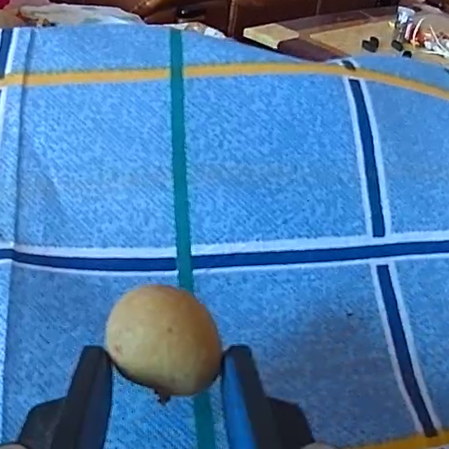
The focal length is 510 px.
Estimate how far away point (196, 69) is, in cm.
20.5
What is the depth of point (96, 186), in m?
0.189
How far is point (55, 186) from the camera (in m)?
0.190
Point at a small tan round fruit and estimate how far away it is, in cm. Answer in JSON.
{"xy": [163, 342], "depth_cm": 11.0}
